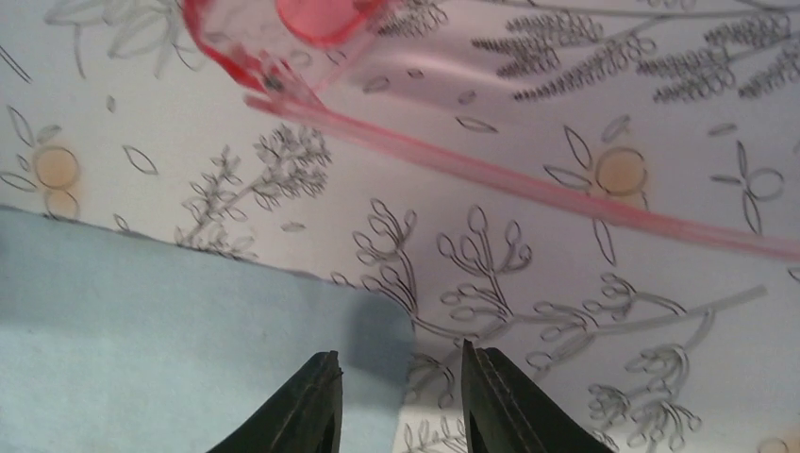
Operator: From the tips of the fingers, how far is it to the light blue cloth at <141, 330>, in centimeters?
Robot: approximately 7.6 centimeters
